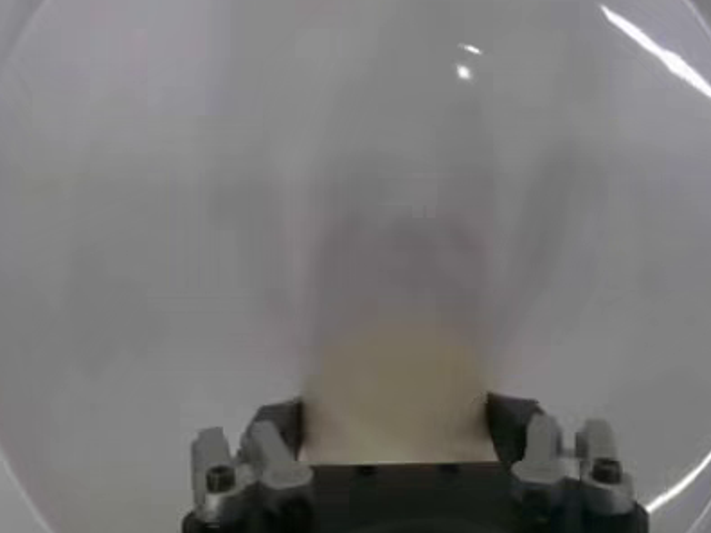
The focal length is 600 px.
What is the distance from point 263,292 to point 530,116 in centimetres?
13.4

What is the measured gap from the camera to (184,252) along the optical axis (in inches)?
9.46

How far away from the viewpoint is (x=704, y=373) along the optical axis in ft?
0.788

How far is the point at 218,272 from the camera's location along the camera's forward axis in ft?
0.793

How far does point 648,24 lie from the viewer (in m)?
0.241

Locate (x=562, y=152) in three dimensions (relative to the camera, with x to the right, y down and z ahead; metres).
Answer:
(0.088, -0.048, 0.249)

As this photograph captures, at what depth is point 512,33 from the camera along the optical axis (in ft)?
0.817

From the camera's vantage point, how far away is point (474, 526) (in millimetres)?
130

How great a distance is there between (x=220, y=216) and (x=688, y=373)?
0.205 m

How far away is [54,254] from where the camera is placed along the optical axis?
22.9cm

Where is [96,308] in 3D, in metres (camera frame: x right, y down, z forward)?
(-0.100, 0.016, 0.233)

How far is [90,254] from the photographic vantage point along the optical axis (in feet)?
0.763

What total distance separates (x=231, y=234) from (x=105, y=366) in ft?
0.230

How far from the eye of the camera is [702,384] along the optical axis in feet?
0.787

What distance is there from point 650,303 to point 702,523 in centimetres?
9.5

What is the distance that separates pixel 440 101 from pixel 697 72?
10.7cm

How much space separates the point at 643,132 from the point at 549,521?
0.575 feet

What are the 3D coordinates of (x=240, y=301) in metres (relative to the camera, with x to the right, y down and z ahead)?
(-0.046, 0.014, 0.242)
